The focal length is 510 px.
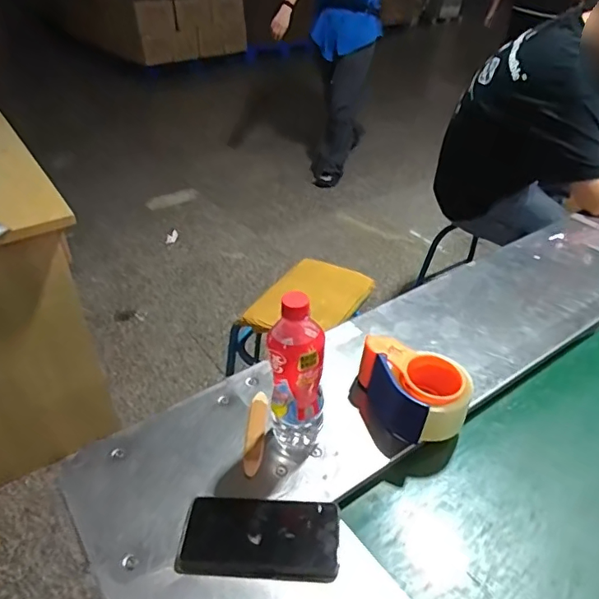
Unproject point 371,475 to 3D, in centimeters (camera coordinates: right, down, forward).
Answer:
(8.8, 21.5, 62.0)

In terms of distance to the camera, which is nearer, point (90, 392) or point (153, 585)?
point (153, 585)

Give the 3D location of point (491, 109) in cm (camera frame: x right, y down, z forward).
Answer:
(49.1, -48.6, 129.9)

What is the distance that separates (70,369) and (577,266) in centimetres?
130.1

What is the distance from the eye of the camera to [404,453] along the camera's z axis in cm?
62.8

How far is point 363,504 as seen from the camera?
0.61 metres

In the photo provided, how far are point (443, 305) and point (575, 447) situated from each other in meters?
0.30

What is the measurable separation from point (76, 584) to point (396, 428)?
95.4cm

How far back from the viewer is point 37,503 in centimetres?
133.2

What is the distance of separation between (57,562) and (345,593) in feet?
3.26

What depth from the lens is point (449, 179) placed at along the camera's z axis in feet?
5.13

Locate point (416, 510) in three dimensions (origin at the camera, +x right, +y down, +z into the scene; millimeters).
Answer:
(139, 250, 601)

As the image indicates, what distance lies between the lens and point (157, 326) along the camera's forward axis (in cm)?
195.1

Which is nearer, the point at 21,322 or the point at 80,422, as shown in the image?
the point at 21,322

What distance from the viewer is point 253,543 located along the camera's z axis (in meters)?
0.53

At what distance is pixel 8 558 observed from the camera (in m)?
1.21

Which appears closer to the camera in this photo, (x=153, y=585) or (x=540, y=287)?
(x=153, y=585)

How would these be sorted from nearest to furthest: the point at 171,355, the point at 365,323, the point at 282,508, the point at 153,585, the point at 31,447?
1. the point at 153,585
2. the point at 282,508
3. the point at 365,323
4. the point at 31,447
5. the point at 171,355

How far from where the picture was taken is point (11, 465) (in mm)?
1458

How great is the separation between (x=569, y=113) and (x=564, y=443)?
0.83 metres

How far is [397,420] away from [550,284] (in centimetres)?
46.6

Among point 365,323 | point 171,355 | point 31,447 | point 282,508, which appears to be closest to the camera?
point 282,508

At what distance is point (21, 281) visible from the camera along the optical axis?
1145mm
